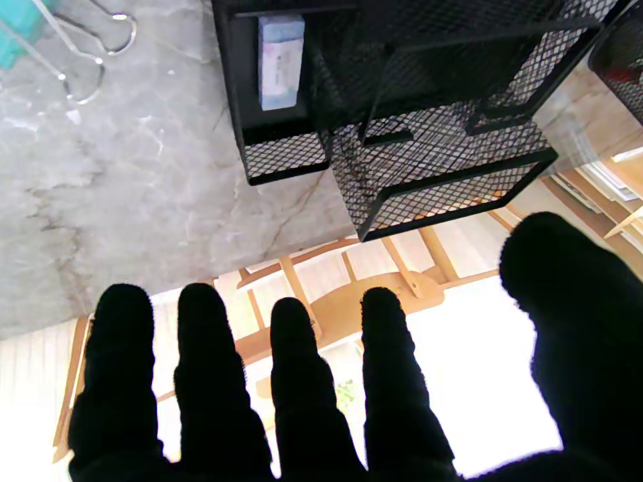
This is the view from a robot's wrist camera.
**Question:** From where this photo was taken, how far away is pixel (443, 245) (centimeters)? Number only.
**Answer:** 43.9

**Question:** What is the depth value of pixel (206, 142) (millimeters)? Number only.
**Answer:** 235

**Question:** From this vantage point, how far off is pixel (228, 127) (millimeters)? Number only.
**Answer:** 230

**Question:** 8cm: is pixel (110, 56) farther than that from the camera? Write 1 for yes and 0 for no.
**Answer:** 1

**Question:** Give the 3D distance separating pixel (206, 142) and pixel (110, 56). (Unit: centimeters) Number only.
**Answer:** 7.4

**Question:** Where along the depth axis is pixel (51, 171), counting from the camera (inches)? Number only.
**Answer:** 8.4

